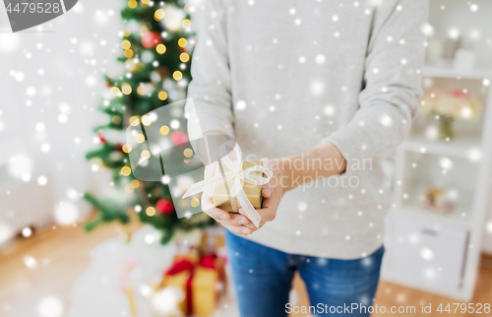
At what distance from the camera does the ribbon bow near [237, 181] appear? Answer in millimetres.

approx. 755 millimetres

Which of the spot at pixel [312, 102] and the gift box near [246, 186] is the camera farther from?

the spot at pixel [312, 102]

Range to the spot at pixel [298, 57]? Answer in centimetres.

approx. 97 centimetres

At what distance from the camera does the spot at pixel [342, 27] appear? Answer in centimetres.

approx. 92 centimetres

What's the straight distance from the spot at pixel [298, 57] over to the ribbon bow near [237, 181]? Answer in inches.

approx. 13 inches

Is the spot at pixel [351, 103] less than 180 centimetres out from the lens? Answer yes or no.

yes

